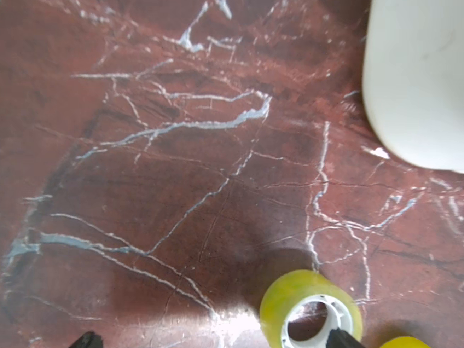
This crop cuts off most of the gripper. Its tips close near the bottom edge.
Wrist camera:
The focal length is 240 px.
Operator: Along the gripper's forward direction, how far do the fingertips have left to the tape roll @ (301, 289) (inches)? Just the number.
Robot: 0.9
Operator: Lateral offset direction of the tape roll @ (301, 289) relative to the TCP: left or right?
Robot: right
